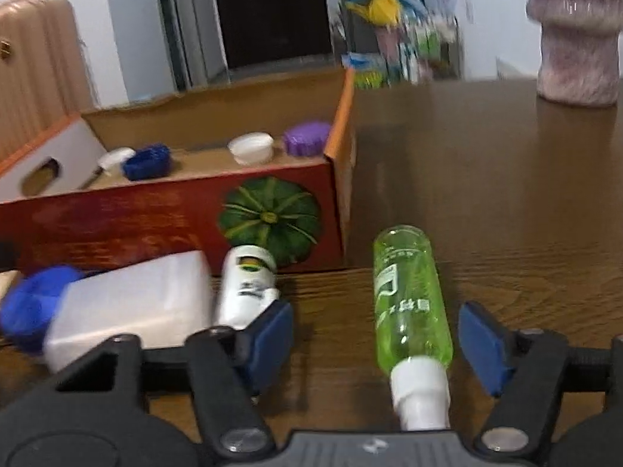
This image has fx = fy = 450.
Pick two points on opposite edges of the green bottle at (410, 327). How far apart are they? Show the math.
True size ~ 3.1 cm
Edge pixels: (376, 329), (448, 326)
Size in pixels = sqrt((448 - 376)**2 + (329 - 326)**2) = 72 px
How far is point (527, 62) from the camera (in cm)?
120.5
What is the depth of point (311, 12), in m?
4.415
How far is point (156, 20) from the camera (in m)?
2.981
